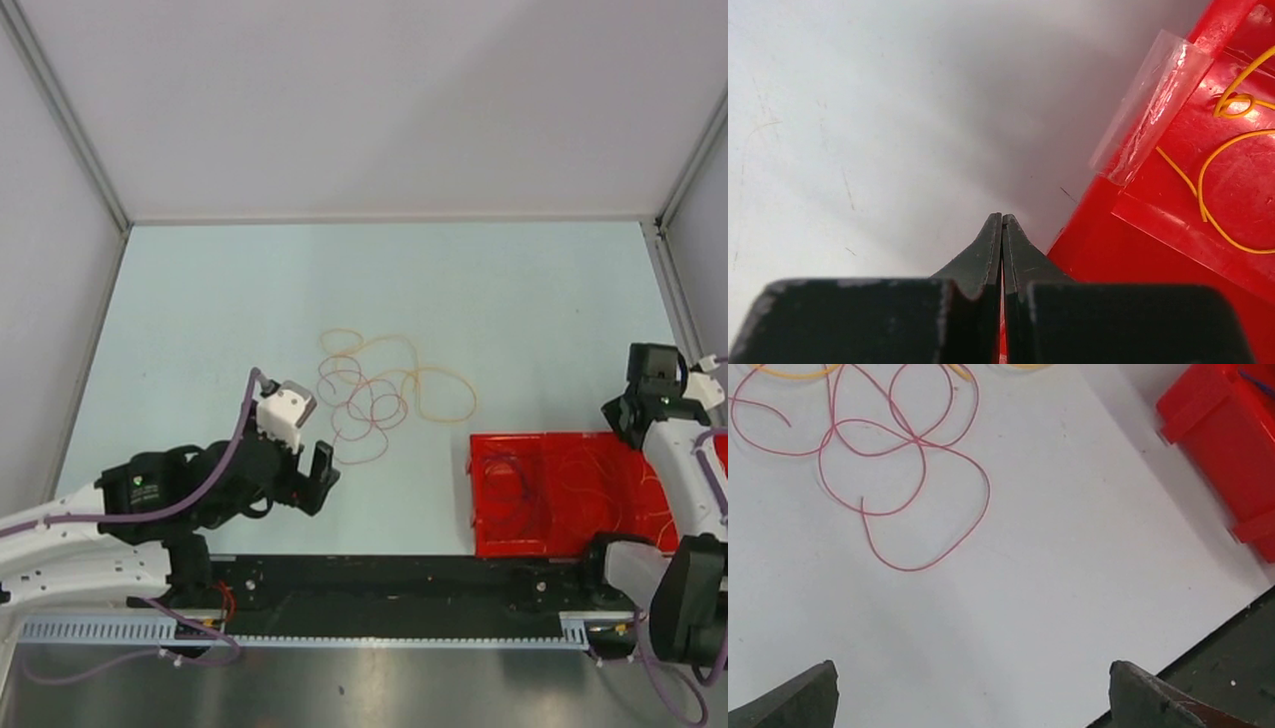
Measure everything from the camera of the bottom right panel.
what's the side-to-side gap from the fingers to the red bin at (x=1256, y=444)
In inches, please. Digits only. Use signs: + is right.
7.0

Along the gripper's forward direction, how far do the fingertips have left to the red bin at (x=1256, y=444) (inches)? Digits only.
7.8

